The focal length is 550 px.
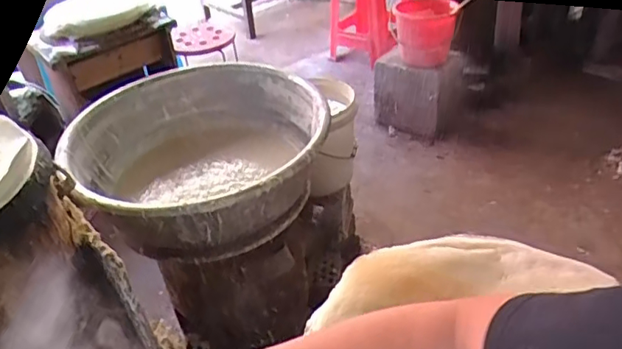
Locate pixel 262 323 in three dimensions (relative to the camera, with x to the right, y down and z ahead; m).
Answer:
(-0.123, 0.381, 1.402)

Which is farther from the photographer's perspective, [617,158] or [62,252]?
[617,158]

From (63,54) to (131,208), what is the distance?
1.187 meters

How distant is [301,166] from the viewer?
1089 millimetres

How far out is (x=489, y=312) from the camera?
38.2cm

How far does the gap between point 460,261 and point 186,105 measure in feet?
3.221

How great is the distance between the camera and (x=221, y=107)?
1.474 m

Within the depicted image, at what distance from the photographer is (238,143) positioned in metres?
1.484

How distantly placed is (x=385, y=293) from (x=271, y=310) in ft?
2.596

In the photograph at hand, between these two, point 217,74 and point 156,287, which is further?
point 156,287

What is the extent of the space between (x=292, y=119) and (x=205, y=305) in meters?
0.504

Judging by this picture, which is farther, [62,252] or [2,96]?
[2,96]

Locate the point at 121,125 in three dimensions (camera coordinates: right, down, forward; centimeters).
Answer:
(-47.0, -12.1, 136.1)

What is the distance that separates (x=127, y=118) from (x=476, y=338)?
1.172 meters

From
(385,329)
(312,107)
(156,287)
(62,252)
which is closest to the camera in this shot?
(385,329)

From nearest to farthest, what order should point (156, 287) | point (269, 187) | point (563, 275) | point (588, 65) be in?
point (563, 275) → point (269, 187) → point (156, 287) → point (588, 65)

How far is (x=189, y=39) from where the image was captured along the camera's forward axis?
7.584ft

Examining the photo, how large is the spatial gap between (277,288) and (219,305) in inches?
5.89

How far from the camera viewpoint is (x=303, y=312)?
1.497 metres

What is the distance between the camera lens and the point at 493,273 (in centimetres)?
67.2

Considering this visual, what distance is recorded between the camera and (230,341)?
1392mm

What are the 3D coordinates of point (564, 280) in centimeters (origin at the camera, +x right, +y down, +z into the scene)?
(29.6, 12.4, 64.1)

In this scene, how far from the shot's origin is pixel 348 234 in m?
1.730
